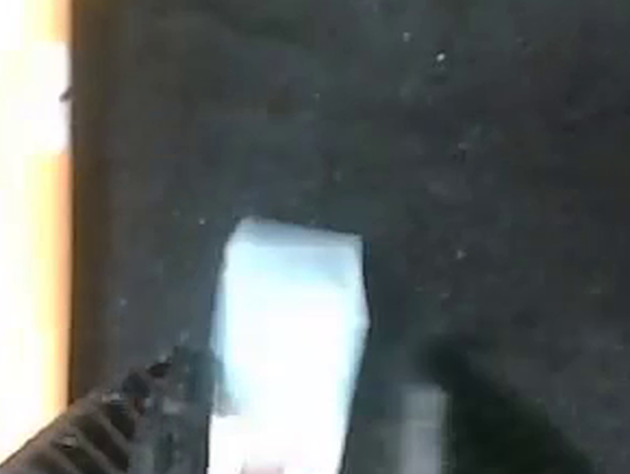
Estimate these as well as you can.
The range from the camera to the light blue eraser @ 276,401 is 12.4 centimetres.
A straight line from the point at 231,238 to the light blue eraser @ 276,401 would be 2.2 centimetres long.
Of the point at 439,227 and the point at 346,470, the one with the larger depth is the point at 346,470.
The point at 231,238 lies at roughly 12.7 centimetres from the camera.
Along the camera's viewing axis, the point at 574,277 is 12.8 centimetres out.
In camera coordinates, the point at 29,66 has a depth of 10.7 centimetres.
